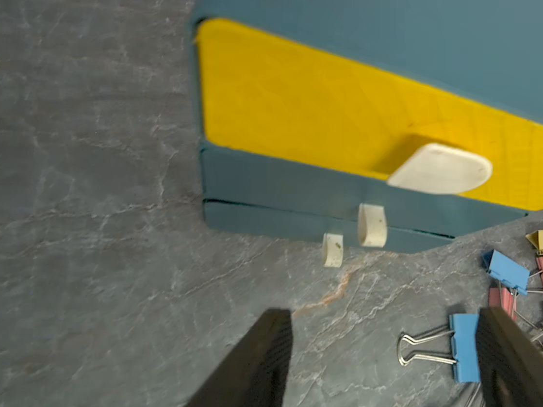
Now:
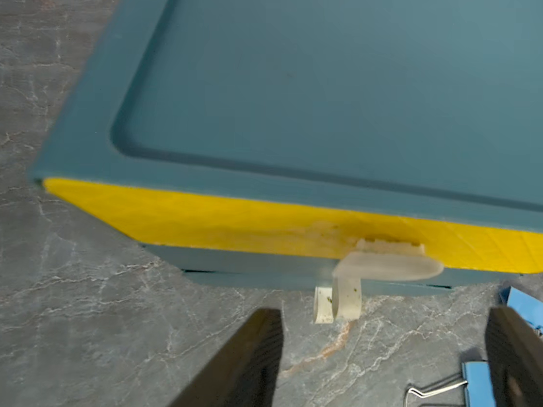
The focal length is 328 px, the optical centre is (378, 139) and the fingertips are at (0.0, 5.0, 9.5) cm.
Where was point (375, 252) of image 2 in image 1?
[445, 150]
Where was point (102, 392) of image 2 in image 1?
[104, 326]
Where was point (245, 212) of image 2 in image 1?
[347, 93]
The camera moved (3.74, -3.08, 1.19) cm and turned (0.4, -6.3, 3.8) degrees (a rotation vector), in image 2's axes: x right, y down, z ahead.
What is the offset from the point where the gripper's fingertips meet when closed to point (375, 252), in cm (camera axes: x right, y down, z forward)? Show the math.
Match in image 1: (445, 150)
Lens distortion: small
Corrected for the turn = (445, 150) rotated by (-0.4, 6.3, -3.8) degrees = (484, 147)
Parallax in x = 484 − 375 = 109 px
Pixels from centre = 484 − 378 = 106 px
Depth = (focal length × move right − pixels from centre × move ahead) / parallax = (328 × 3.74 − 106 × 1.19) / 109 = (1226.72 − 126.14) / 109 = 1100.58 / 109 = 10.1 cm
Right of the camera ≈ -0.1 cm
Down from the camera ≈ 3.3 cm
From the fingertips = (right, down, depth) − fingertips = (-0.1, 3.3, 10.1) − (0.0, 5.0, 9.5) = (-0.1, -1.7, 0.6) cm
Would the fingertips close on that exact spot? maybe
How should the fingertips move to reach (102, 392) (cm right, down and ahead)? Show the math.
Match in image 1: (104, 326)
Lens distortion: small
Corrected for the turn = (104, 326) rotated by (-0.4, 6.3, -3.8) degrees = (171, 330)
Parallax in x = 171 − 102 = 69 px
Pixels from centre = 171 − 378 = -207 px
Depth = (focal length × move right − pixels from centre × move ahead) / parallax = (328 × 3.74 − (-207) × 1.19) / 69 = (1226.72 − (-246.33)) / 69 = 1473.05 / 69 = 21.3 cm
Right of the camera ≈ -18.0 cm
Down from the camera ≈ 15.4 cm
From the fingertips = (right, down, depth) − fingertips = (-18.0, 15.4, 21.3) − (0.0, 5.0, 9.5) = (-18.0, 10.4, 11.8) cm
Would the fingertips close on that exact spot? no
